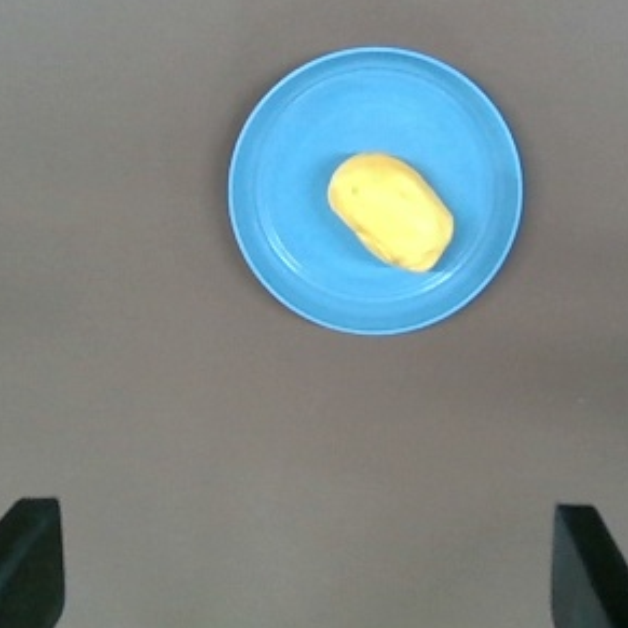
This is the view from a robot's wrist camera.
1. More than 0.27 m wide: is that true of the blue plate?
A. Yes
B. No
B.
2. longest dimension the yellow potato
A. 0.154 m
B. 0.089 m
B.
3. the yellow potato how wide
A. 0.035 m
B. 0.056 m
B.
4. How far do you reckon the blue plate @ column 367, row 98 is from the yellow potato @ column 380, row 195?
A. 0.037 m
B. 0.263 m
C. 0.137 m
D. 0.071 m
D.
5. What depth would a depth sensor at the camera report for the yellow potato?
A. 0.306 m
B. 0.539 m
B.
